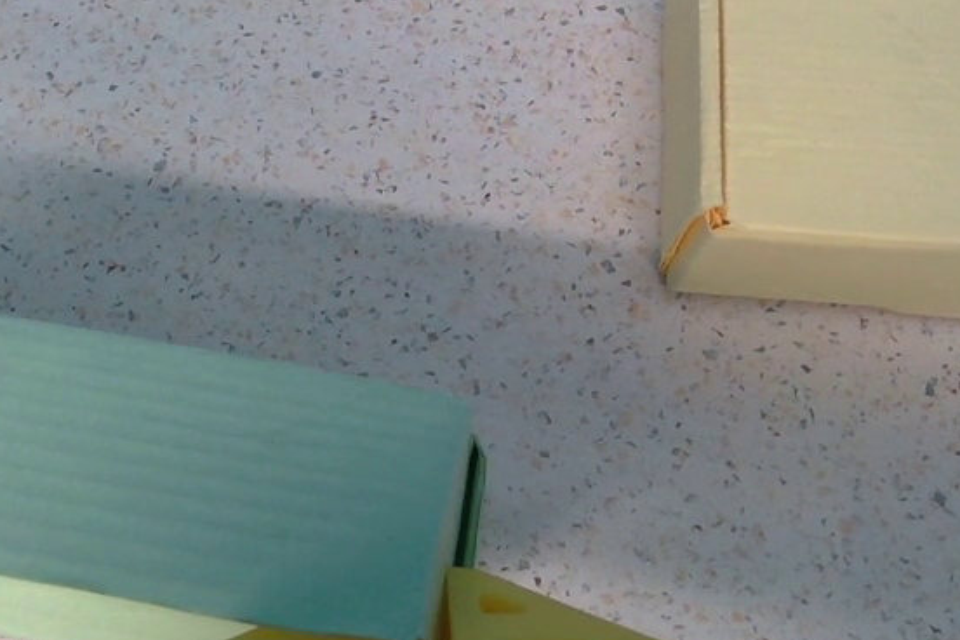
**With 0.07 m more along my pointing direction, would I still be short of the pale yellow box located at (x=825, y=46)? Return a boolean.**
true

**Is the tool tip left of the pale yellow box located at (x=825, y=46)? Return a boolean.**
true

